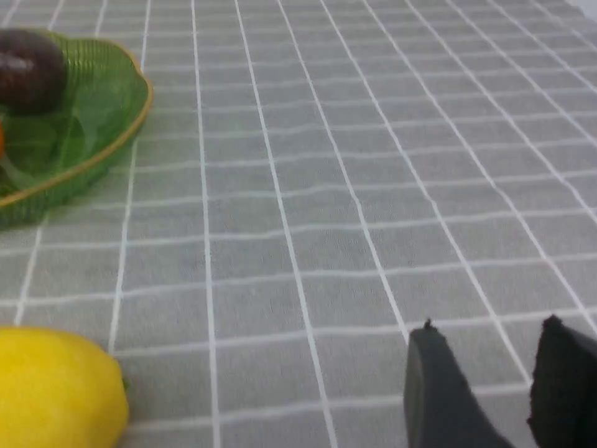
How far from the camera would you say the point at (x=265, y=119) is? Use cm. Tell me briefly. About 43.6cm.
please estimate depth for the point at (x=196, y=245)
Use cm. Tell me briefly. 32.4cm.
Which is closest to the camera between the point at (x=230, y=142) and the point at (x=441, y=313)? Tell me briefly. The point at (x=441, y=313) sits closer.
What is the depth value of the point at (x=360, y=427)? Use cm. Tell me briefly. About 23.9cm from the camera.
Find the distance between the point at (x=367, y=211) and the camera. Use cm. Tell me briefly. Depth: 35.2cm.
Is the point at (x=334, y=317) at less than 20cm from the camera? Reply YES or NO. NO
